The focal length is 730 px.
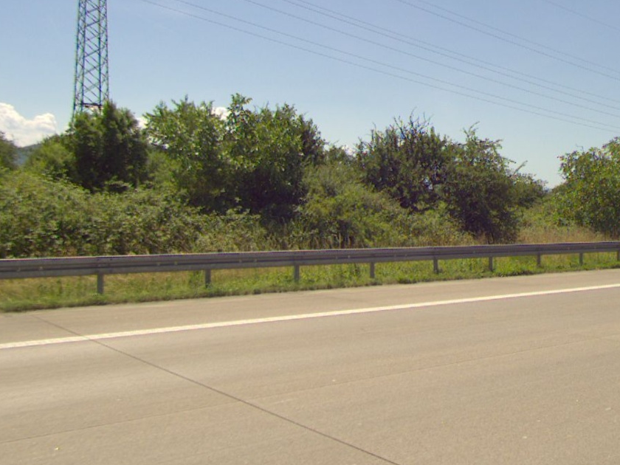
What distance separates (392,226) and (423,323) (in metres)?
17.6

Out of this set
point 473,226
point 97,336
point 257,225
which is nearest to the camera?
point 97,336

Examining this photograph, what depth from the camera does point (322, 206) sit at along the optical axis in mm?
24902

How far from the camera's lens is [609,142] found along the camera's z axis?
43.5m

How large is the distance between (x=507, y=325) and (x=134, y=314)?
5.37 m

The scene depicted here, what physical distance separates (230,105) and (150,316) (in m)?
17.2

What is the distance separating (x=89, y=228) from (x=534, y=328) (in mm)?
14261

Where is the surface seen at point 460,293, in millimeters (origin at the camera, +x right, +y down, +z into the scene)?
(2810, 1098, 13468)

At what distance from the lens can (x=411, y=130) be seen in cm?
3511

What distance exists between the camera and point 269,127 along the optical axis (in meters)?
25.7

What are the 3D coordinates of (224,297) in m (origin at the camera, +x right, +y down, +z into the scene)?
(-1.46, 1.10, 13.08)

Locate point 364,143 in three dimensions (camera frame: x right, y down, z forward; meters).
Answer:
(2.63, -4.07, 34.60)

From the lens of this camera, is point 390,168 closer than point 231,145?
No

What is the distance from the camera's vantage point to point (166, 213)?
77.1 ft

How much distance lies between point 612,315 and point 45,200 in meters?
15.9

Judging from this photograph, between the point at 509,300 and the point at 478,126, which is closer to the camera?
the point at 509,300

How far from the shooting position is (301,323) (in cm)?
1002

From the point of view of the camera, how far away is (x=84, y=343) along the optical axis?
28.5 feet

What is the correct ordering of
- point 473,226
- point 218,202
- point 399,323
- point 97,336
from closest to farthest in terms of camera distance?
point 97,336 < point 399,323 < point 218,202 < point 473,226

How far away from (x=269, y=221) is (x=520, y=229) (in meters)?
14.9

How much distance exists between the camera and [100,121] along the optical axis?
34213mm

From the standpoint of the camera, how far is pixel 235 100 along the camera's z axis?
27.1 meters

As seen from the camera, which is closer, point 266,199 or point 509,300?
point 509,300
